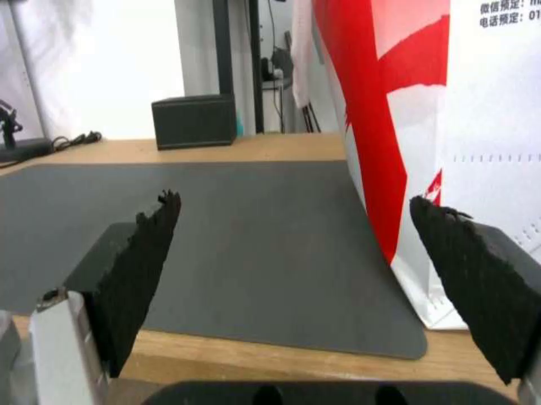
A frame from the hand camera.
Give the depth of the spot at pixel (x=195, y=197) relative to the camera. In cm, please. Digits only.

45.5

depth of the spot at pixel (x=269, y=332)
In cm, please. Digits only.

22.3

depth from camera for the spot at pixel (x=53, y=327)
In cm, please. Digits only.

6.4

Checking: how far is the spot at pixel (x=53, y=327) from the spot at pixel (x=116, y=319), in cm? Digits only.

1.6

